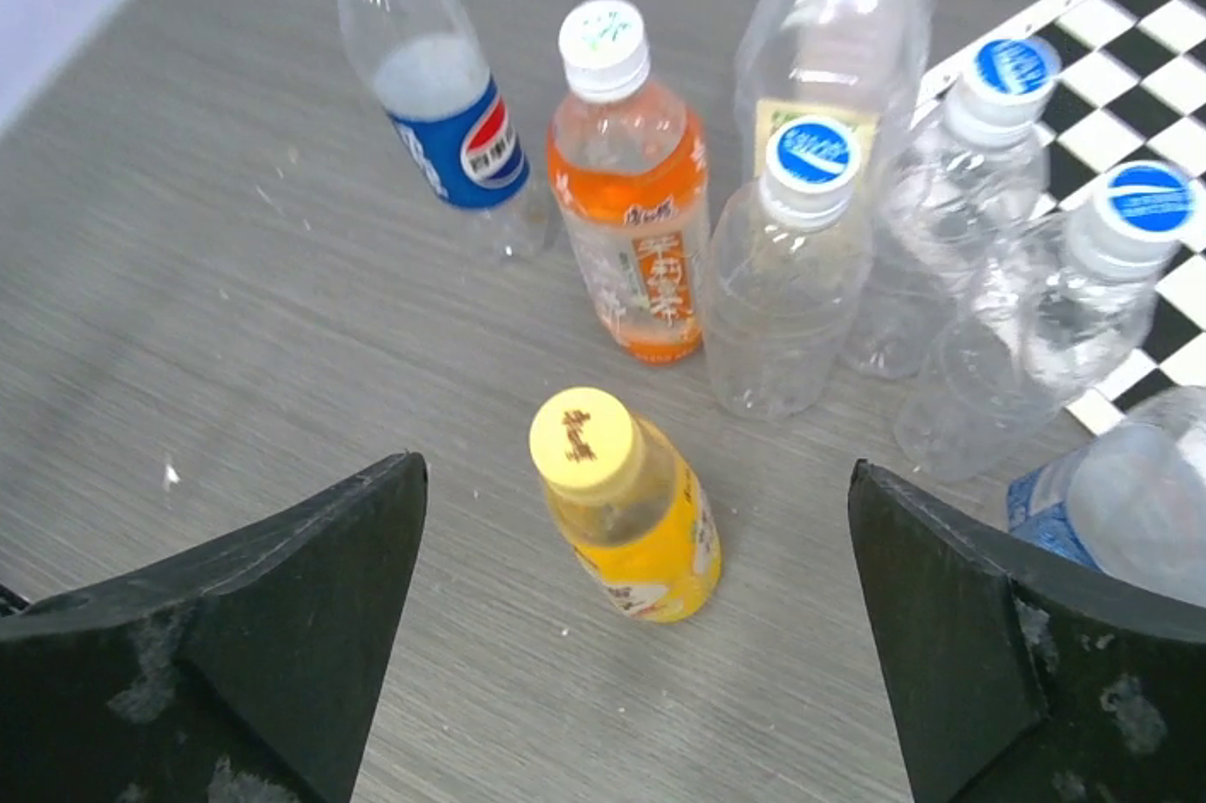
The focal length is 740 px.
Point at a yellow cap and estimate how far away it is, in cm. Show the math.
Pixel: (585, 444)
Endpoints: (544, 403), (629, 488)
Apparent size = √((629 - 544)² + (488 - 403)²) = 120 px
True size ≈ 3.3 cm
Depth = focal length × true size / apparent size = 740 × 3.3 / 120 = 20.4 cm
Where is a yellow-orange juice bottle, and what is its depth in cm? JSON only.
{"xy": [620, 483], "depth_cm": 20.7}
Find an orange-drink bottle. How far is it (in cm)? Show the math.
Pixel: (625, 133)
Endpoints: (552, 183), (707, 178)
Apparent size = √((707 - 552)² + (183 - 178)²) = 155 px
True size ≈ 6.3 cm
Depth = focal length × true size / apparent size = 740 × 6.3 / 155 = 30.1 cm
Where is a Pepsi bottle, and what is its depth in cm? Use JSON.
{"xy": [410, 36], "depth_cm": 31.9}
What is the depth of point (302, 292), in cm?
49.3
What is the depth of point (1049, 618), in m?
0.075
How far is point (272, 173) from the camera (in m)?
0.535
